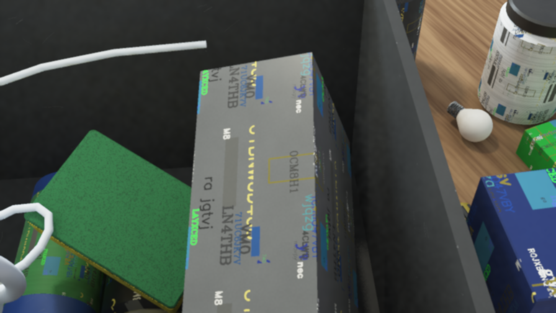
How far off is the surface at (x=526, y=18) from whoever took this picture?
520 millimeters
I'm checking: the bulb at (x=471, y=122) further than 200 millimeters from the camera? Yes or no?
Yes
Camera distance of the sponge at (x=121, y=218)?
387 millimeters
What distance is the surface at (x=182, y=75) from the camera at?
492 millimeters
Quick one: the surface at (x=45, y=218) or the surface at (x=10, y=113), which is farther out from the camera?
The surface at (x=10, y=113)
What distance is there between the sponge at (x=121, y=218) and the bulb at (x=471, y=122)?
345 millimeters
From the surface at (x=10, y=113), how far is the surface at (x=27, y=170)?
75 millimeters
